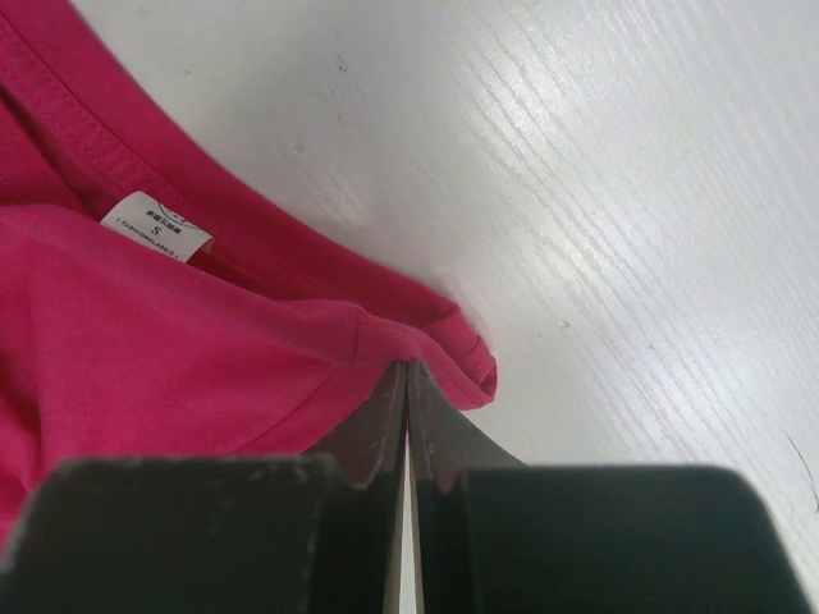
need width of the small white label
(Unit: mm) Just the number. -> 13
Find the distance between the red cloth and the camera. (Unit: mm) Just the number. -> 160
